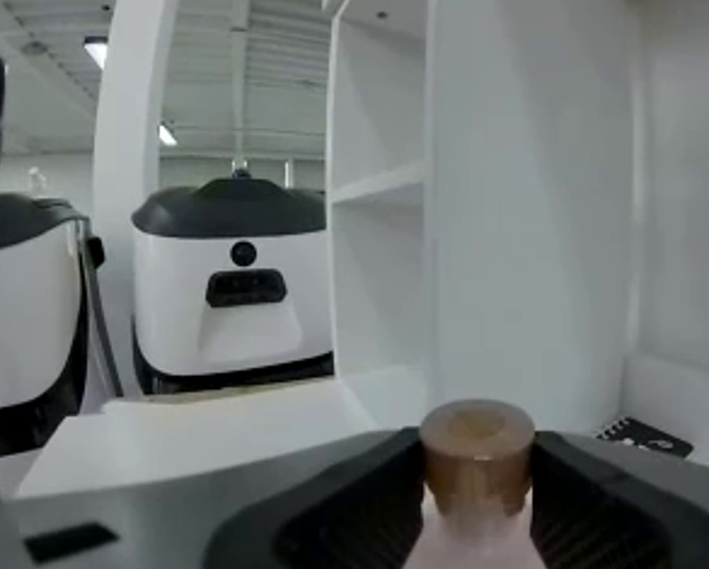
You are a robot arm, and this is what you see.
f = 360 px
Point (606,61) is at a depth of 242 millimeters.
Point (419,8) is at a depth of 382 millimeters.
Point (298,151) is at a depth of 5263 millimeters.
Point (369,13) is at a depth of 405 millimeters.
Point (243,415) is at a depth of 469 millimeters.
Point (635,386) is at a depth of 294 millimeters.
